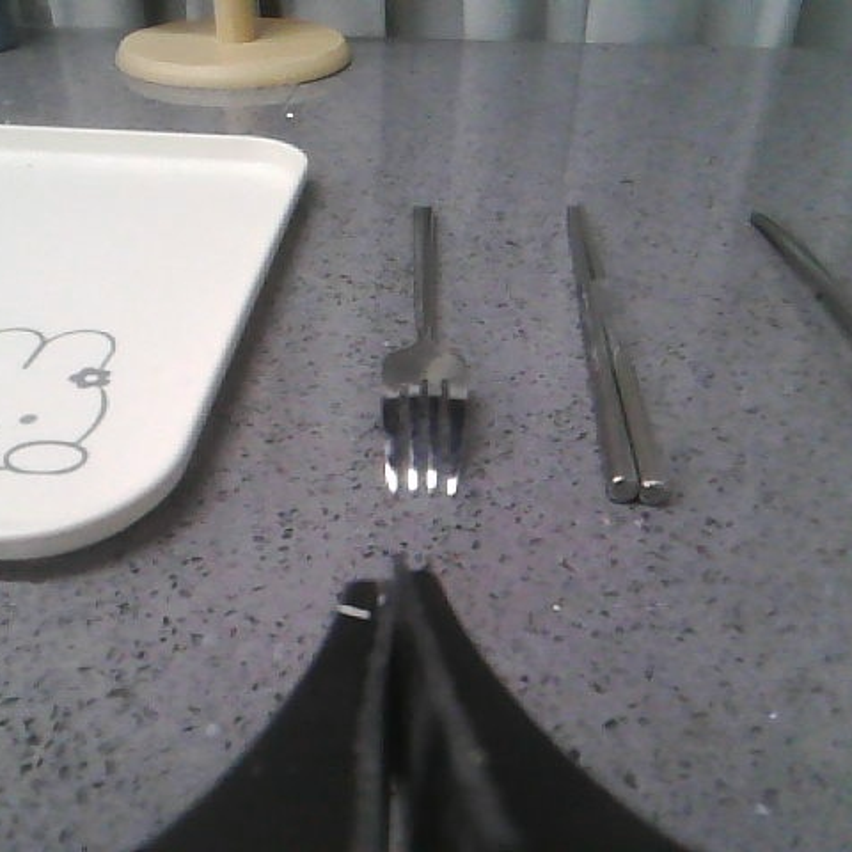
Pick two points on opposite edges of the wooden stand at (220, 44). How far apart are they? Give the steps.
True span ~ 14.1 cm
Endpoints: (121, 44), (345, 44)
Span in pixels = 345 - 121 = 224 px
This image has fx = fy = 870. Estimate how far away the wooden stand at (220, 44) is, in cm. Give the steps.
Depth = focal length * true span / span in pixels = 870 * 14.1 / 224 = 54.8 cm
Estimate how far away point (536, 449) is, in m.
0.232
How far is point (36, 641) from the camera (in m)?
0.177
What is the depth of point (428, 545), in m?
0.201
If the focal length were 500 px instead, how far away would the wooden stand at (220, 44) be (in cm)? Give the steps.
Depth = focal length * true span / span in pixels = 500 * 14.1 / 224 = 31.5 cm
